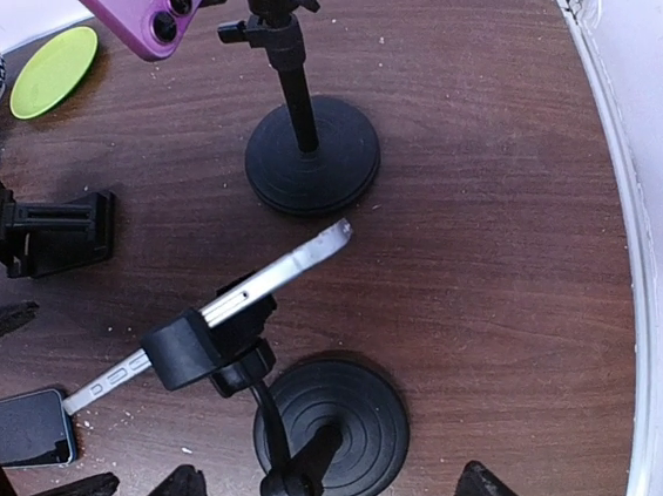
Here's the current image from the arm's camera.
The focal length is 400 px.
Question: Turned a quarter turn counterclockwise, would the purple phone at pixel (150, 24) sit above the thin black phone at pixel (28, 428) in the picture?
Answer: Yes

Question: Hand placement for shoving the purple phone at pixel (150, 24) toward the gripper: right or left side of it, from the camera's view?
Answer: Left

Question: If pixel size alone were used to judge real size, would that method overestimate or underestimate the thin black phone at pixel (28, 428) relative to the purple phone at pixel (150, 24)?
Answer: Underestimate

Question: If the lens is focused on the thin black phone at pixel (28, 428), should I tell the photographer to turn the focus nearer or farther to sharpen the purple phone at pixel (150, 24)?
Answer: Nearer

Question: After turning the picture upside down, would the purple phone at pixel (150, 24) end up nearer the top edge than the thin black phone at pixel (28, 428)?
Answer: No

